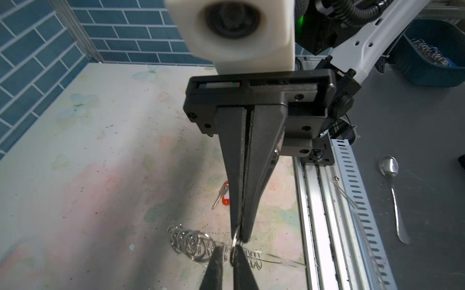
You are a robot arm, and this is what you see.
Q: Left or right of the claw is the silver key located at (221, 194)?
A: Left
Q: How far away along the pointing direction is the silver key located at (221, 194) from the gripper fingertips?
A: 199 millimeters
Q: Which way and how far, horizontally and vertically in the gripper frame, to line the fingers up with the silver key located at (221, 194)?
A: 12 millimeters to the left; 128 millimeters down
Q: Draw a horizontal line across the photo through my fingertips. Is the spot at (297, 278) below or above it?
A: Below
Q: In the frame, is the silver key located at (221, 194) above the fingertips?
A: Yes
